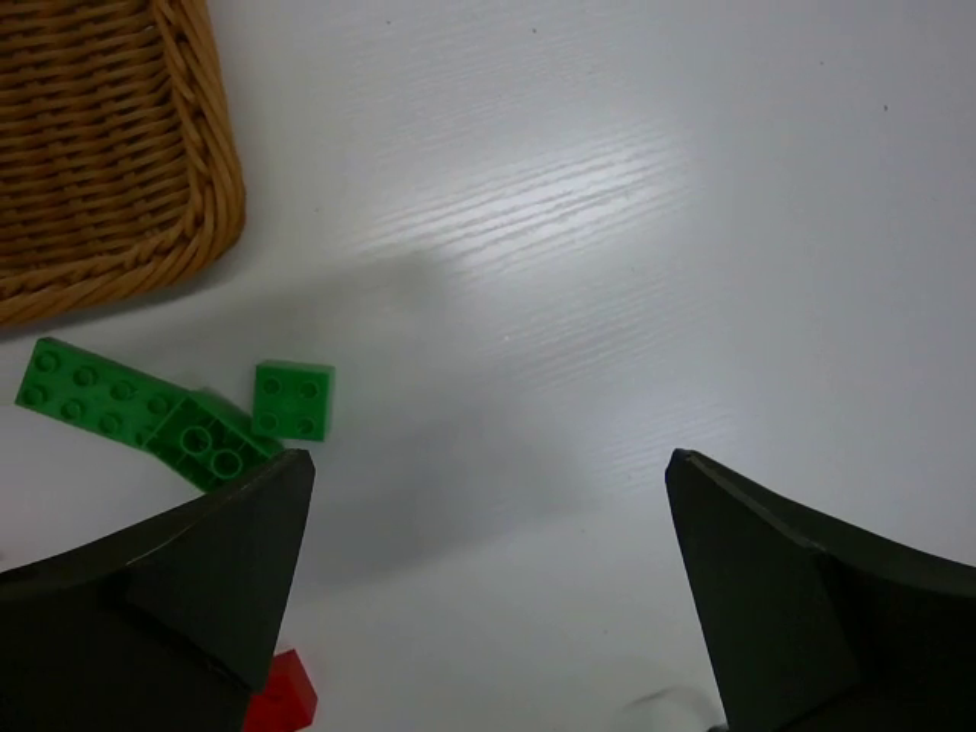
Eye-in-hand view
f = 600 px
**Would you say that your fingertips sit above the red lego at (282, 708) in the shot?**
Yes.

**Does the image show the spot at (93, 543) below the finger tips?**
Yes.

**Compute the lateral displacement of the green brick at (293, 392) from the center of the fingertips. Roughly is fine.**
85 mm to the left.

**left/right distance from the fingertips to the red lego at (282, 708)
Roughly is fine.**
100 mm to the left.

